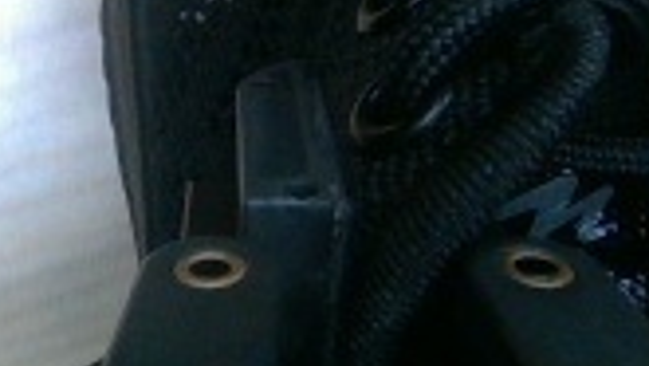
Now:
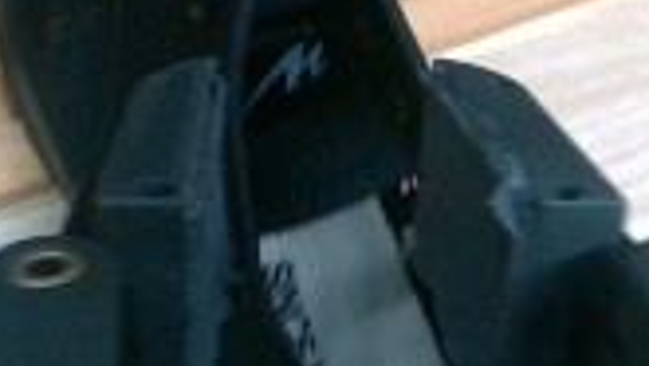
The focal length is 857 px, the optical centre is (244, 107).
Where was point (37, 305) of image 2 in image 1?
on the gripper
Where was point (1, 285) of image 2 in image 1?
on the gripper
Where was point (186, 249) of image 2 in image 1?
on the gripper
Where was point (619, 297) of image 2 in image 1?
on the gripper
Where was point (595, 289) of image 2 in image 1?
on the gripper
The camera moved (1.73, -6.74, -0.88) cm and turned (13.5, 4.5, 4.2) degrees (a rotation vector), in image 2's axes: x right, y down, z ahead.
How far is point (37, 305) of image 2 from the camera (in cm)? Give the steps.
In image 1: it moves with the camera, so can't triangulate
Depth by eye ≈ 6.8 cm
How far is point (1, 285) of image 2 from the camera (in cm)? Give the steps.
In image 1: it moves with the camera, so can't triangulate
Depth by eye ≈ 7.1 cm
